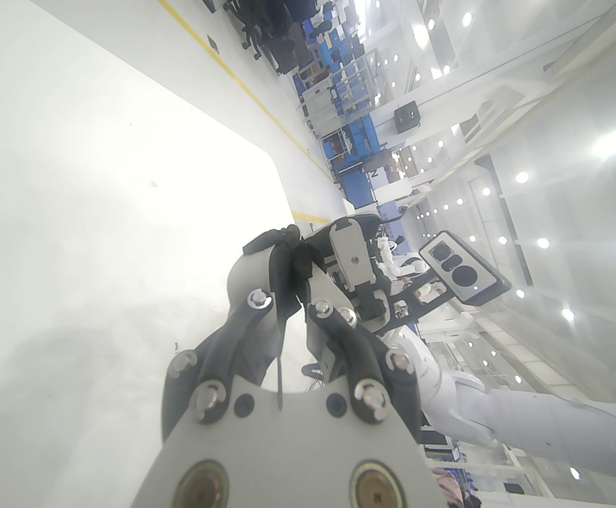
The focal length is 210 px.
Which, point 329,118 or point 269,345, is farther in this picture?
point 329,118

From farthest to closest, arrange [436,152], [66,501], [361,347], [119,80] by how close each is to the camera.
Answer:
[436,152]
[119,80]
[66,501]
[361,347]

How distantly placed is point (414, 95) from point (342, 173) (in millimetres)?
2203

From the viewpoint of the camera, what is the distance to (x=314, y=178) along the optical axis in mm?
4124

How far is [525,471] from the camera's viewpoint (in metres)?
3.50

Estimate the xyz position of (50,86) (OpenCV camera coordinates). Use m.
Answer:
(-0.248, -0.167, 0.216)

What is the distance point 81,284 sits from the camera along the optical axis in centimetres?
19.1

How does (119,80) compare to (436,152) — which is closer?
(119,80)

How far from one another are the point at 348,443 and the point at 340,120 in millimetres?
5922

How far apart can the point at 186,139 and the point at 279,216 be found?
30.2 cm

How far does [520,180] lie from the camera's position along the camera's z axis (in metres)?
4.40

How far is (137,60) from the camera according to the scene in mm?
1193

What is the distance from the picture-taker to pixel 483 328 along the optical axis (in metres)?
5.32

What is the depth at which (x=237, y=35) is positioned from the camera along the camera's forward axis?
8.717 feet

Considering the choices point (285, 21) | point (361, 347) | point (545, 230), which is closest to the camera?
point (361, 347)

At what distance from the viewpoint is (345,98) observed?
476.1 centimetres

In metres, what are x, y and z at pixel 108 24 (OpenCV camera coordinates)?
(-0.954, -1.156, 1.090)

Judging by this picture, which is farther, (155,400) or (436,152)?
(436,152)

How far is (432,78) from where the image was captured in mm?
4832

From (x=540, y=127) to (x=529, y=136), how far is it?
0.21 meters

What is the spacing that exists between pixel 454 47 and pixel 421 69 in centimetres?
60.8

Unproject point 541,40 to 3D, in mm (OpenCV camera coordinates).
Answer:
(3874, -3353, 3387)

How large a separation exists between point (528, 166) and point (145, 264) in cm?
639.9
